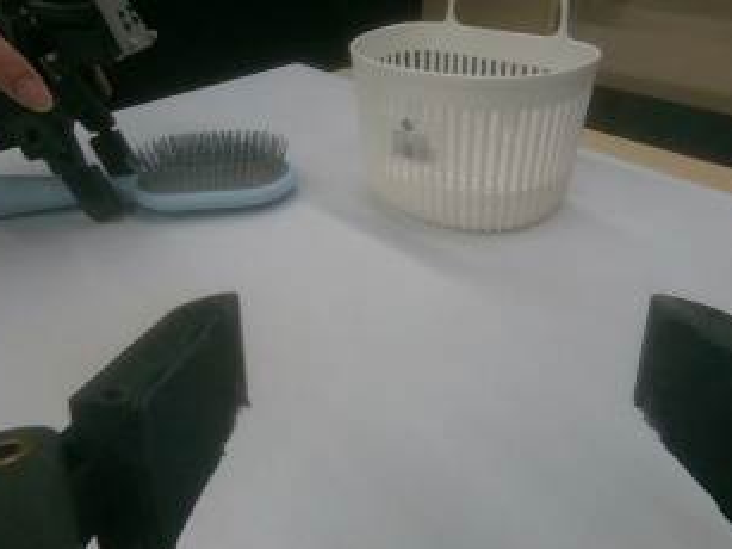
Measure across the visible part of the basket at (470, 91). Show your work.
Actual span ≈ 14.4 cm
Edges: (361, 115), (582, 115)
Span in the image = 582 − 361 = 221 px
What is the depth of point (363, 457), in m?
0.224
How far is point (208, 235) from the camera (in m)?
0.366
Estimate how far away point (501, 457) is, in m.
0.223
